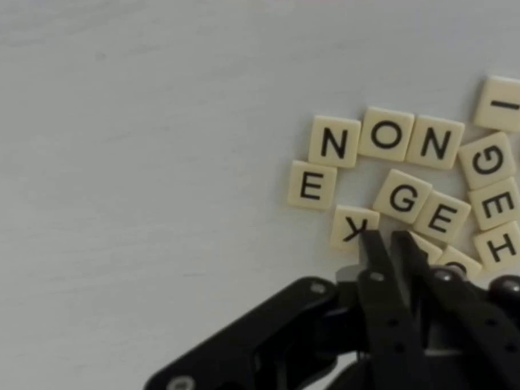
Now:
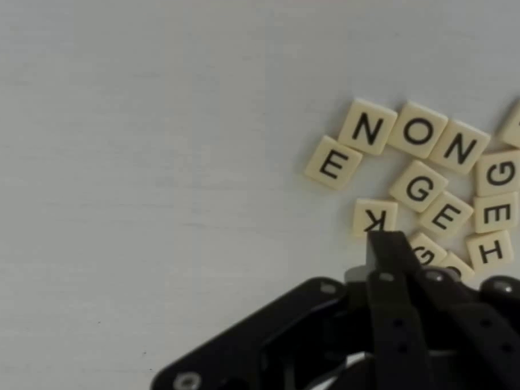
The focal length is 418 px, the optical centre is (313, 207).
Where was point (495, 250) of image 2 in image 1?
[506, 245]
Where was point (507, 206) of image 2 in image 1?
[506, 194]
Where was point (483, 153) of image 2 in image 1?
[461, 143]
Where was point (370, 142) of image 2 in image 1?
[340, 156]
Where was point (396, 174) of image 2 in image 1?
[376, 185]
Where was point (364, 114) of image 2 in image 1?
[327, 129]
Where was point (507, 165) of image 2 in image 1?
[492, 150]
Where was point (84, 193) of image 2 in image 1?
[83, 262]
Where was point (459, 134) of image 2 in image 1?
[430, 129]
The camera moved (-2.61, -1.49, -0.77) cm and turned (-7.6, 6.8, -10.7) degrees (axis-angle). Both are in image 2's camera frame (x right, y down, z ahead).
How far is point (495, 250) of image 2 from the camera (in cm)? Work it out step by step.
Same point in image 1: (506, 245)
Lens distortion: small
Without the rotation = (506, 245) rotated by (7.6, -6.8, 10.7) degrees = (443, 218)
Disparity in x = 443 − 495 = -52 px
Pixels from centre = 443 − 313 = 130 px
Depth = (focal length × move right − pixels from centre × move ahead) / disparity = (418 × (-2.61) − 130 × (-0.77)) / (-52) = (-1090.98 − (-100.1)) / (-52) = -990.88 / (-52) = 19.1 cm
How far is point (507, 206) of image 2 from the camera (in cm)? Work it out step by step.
Same point in image 1: (506, 194)
Lens distortion: small
Without the rotation = (506, 194) rotated by (7.6, -6.8, 10.7) degrees = (454, 171)
Disparity in x = 454 − 507 = -53 px
Pixels from centre = 454 − 313 = 141 px
Depth = (focal length × move right − pixels from centre × move ahead) / disparity = (418 × (-2.61) − 141 × (-0.77)) / (-53) = (-1090.98 − (-108.57)) / (-53) = -982.41 / (-53) = 18.5 cm
